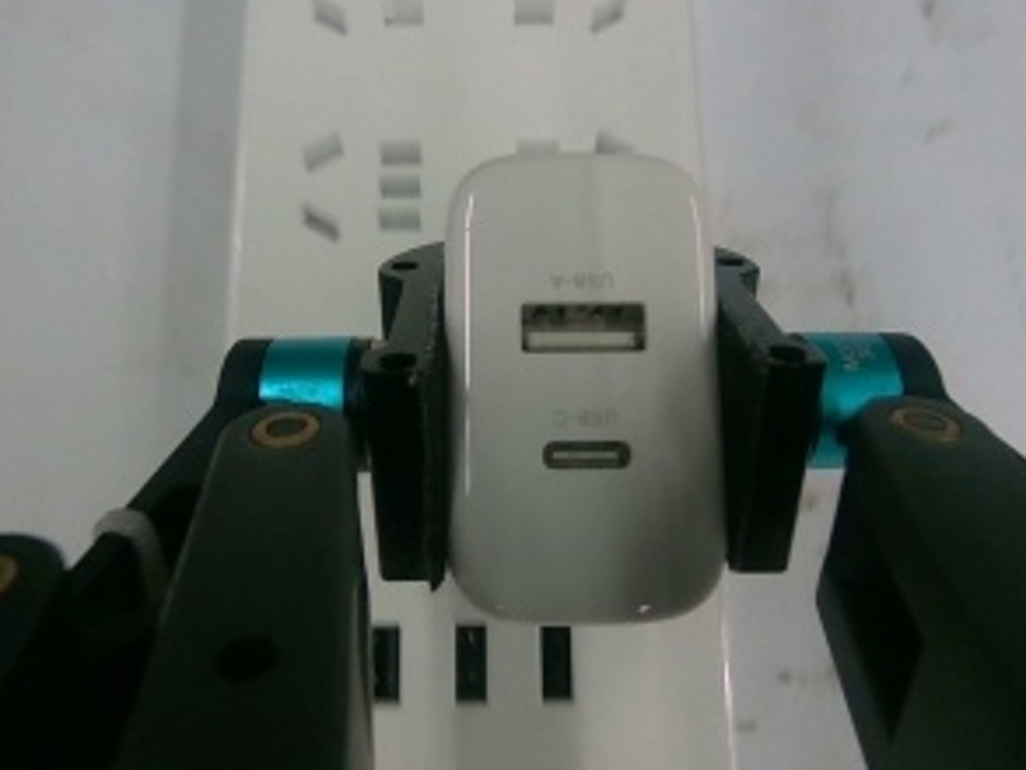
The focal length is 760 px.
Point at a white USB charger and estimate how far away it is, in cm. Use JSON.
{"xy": [583, 281], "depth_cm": 9.6}
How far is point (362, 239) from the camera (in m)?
0.138
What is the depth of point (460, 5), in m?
0.147
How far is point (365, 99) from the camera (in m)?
0.143
